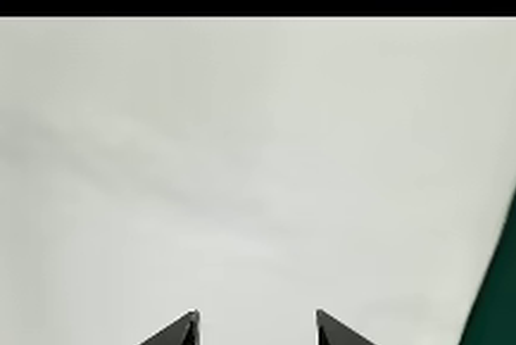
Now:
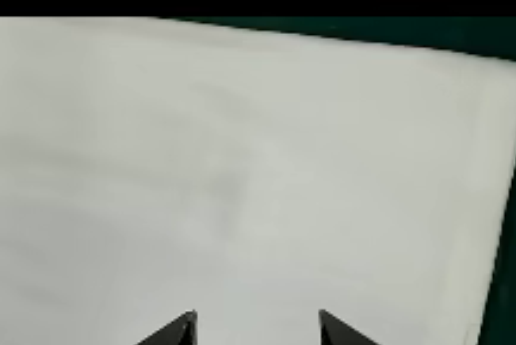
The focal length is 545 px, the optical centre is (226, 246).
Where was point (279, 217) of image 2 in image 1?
[225, 273]
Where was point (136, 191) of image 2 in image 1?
[76, 232]
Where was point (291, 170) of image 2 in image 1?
[237, 228]
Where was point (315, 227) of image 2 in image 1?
[261, 286]
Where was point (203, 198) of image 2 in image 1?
[146, 246]
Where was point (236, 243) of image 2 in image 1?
[182, 293]
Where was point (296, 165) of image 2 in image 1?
[241, 224]
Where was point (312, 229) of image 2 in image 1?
[259, 288]
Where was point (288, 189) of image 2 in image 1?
[234, 246]
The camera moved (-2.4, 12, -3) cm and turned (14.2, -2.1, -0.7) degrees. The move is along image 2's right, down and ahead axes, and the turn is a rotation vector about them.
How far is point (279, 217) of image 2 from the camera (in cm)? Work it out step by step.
Same point in image 1: (225, 273)
Lens distortion: small
Corrected for the turn = (225, 273) rotated by (-14.2, 2.1, 0.7) degrees = (244, 413)
Shift in y = 413 − 217 = 196 px
Pixels from centre = 413 − 246 = 167 px
Depth = (focal length × move down − pixels from centre × move ahead) / shift = (545 × 12 − 167 × (-3)) / 196 = (6540 − (-501)) / 196 = 7041 / 196 = 35.9 cm
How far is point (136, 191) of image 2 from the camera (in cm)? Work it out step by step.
Same point in image 1: (76, 232)
Lens distortion: small
Corrected for the turn = (76, 232) rotated by (-14.2, 2.1, 0.7) degrees = (93, 367)
Shift in y = 367 − 191 = 176 px
Pixels from centre = 367 − 246 = 121 px
Depth = (focal length × move down − pixels from centre × move ahead) / shift = (545 × 12 − 121 × (-3)) / 176 = (6540 − (-363)) / 176 = 6903 / 176 = 39.2 cm
